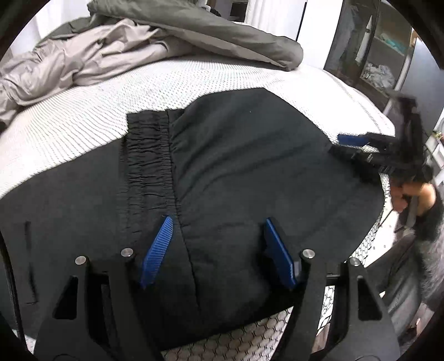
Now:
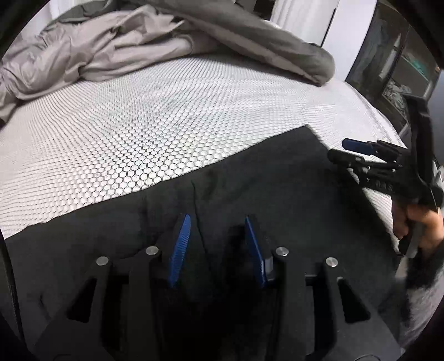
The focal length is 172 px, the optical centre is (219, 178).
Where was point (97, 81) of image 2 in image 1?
[88, 85]
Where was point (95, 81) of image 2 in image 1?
[86, 85]
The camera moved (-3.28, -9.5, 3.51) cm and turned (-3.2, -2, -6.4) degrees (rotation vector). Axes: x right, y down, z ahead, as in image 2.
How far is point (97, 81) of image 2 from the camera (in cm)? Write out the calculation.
Same point in image 1: (88, 85)
Lens distortion: too large to triangulate
Depth by eye ≈ 34.0 cm
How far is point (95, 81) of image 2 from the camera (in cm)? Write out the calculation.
Same point in image 1: (86, 85)
Lens distortion: too large to triangulate
Depth by eye ≈ 33.8 cm
